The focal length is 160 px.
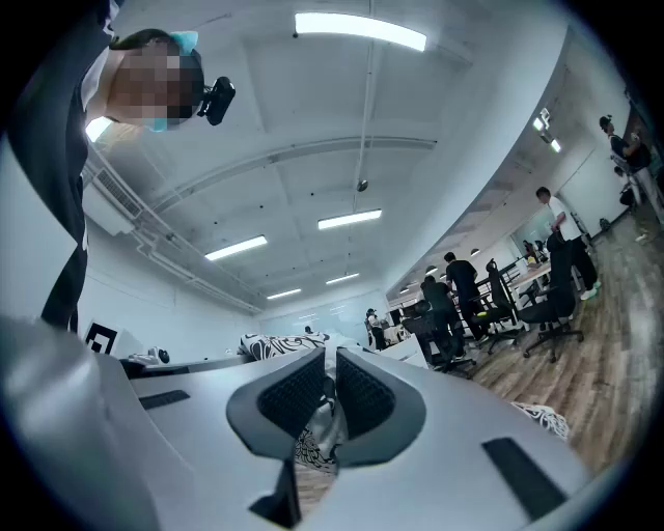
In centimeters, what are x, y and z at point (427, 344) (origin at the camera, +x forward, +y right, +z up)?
(157.8, 112.7, -88.1)

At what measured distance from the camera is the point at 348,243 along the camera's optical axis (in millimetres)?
5013

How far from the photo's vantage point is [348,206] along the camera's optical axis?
3552 millimetres

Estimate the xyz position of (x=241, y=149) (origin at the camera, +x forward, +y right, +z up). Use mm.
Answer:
(1594, -1219, 1611)

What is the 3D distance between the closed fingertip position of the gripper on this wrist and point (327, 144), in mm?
2663

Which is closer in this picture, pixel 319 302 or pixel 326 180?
pixel 326 180

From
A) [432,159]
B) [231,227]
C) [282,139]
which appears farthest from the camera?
[231,227]

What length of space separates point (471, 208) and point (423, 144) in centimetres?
144.4

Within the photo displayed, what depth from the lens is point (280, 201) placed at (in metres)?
2.884

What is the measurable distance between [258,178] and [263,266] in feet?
9.937

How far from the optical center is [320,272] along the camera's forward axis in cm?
629.2

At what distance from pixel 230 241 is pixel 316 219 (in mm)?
2186

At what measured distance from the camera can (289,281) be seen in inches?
245.95

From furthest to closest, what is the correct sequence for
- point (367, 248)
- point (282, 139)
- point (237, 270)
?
point (367, 248)
point (237, 270)
point (282, 139)

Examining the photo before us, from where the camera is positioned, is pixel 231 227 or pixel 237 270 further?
pixel 237 270

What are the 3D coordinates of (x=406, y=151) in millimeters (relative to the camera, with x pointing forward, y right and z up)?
(2430, 1424, 2303)

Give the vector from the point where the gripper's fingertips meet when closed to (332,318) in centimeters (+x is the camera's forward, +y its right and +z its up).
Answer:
(565.4, 0.0, -178.5)

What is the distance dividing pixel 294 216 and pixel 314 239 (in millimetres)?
1091

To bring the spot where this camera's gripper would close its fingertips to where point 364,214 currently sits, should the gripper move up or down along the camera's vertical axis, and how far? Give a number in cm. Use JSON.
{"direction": "up", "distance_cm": 107.3}

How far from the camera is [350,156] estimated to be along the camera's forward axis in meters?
2.366

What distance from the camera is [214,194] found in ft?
7.203

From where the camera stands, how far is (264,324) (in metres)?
5.568

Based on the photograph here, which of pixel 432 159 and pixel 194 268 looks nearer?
pixel 432 159

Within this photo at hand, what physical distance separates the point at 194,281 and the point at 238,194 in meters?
2.195

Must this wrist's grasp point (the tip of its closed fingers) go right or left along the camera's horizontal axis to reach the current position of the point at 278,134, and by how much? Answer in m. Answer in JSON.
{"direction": "left", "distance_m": 0.699}

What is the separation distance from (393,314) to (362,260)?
282.3cm

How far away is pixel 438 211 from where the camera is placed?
8.935 feet
